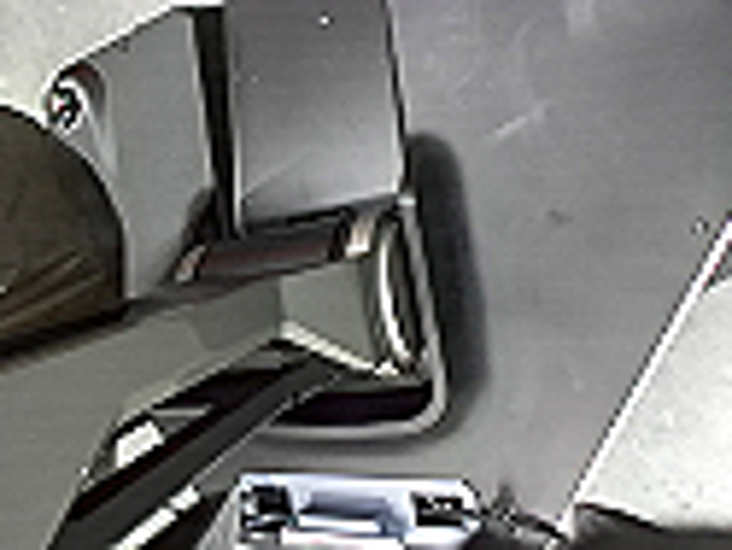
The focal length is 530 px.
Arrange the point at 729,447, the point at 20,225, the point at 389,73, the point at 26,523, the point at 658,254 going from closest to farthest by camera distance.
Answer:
the point at 26,523, the point at 20,225, the point at 658,254, the point at 389,73, the point at 729,447

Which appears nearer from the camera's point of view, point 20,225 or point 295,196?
point 20,225

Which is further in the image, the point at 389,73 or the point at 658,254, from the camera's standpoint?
the point at 389,73

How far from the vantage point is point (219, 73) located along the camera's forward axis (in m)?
0.520

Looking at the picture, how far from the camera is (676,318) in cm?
35.7

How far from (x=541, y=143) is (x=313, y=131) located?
8.26 inches

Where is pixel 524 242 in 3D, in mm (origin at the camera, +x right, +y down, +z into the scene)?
(112, -23, 387)

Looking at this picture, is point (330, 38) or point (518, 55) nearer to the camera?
point (518, 55)

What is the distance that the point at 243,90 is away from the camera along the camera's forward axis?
52.4 centimetres

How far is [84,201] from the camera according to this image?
1.057ft

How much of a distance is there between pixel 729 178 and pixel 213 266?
349 mm

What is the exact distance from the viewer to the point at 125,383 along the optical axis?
181mm

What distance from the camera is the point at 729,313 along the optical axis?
1.975 ft

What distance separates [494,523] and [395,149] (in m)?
0.302

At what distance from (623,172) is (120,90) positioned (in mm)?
479

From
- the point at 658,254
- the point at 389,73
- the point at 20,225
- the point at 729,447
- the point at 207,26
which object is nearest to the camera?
the point at 20,225

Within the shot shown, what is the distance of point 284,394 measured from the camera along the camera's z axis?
0.951 ft

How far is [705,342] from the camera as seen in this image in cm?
62.1

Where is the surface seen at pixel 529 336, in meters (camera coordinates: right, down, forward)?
(0.116, 0.044, 0.384)

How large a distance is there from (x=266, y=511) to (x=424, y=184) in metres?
0.316

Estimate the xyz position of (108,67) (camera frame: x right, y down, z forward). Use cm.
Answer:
(-27.2, -22.0, 54.2)

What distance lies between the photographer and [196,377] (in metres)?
0.213

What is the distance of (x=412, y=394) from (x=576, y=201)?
18.3 cm
